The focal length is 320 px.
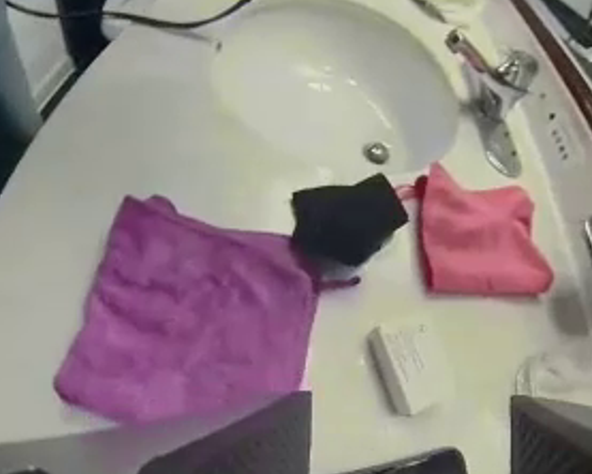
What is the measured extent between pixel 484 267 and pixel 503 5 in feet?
2.256

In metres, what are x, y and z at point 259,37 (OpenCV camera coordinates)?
(-0.074, -0.313, 0.485)

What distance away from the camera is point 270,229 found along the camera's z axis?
0.266 m

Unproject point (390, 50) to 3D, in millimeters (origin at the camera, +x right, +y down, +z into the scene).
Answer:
(151, -346, 524)

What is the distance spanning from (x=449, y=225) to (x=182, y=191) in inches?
9.28

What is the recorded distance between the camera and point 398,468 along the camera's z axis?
0.183 metres

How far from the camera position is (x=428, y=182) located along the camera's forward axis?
0.290m

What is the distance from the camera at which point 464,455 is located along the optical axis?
197 millimetres

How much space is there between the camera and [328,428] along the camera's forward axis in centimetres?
20.3

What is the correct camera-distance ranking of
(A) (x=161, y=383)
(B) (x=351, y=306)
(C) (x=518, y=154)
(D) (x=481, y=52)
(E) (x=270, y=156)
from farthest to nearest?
(D) (x=481, y=52) → (C) (x=518, y=154) → (E) (x=270, y=156) → (B) (x=351, y=306) → (A) (x=161, y=383)

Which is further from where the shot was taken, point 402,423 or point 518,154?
point 518,154

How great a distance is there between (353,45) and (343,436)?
0.598 metres

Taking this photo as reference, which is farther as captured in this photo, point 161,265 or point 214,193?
point 214,193

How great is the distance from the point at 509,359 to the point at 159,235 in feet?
1.002

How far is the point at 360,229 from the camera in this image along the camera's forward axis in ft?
0.779

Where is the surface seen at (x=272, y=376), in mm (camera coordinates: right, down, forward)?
(-18, 89, 204)

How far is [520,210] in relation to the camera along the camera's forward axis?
0.295 metres

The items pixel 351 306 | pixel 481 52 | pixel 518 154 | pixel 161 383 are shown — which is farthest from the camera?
pixel 481 52

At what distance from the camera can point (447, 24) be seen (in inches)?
22.11

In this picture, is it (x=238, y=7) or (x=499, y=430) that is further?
(x=238, y=7)

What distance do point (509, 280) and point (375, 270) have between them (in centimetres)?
14.0

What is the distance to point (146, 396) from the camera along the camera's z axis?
0.187 meters

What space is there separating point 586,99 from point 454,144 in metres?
0.219
